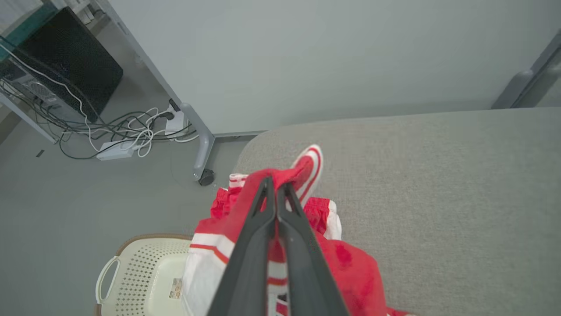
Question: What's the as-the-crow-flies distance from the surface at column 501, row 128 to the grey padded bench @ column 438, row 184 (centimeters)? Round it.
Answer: 14 cm.

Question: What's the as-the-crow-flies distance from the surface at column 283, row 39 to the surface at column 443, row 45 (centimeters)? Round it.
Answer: 35 cm.

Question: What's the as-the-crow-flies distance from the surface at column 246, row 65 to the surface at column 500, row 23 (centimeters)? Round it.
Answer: 55 cm.

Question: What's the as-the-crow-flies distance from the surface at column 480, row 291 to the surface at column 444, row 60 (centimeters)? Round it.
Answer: 50 cm.

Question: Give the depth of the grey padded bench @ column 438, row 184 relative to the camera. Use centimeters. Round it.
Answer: 26 cm.

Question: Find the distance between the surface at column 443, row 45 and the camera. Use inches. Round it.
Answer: 18 in.

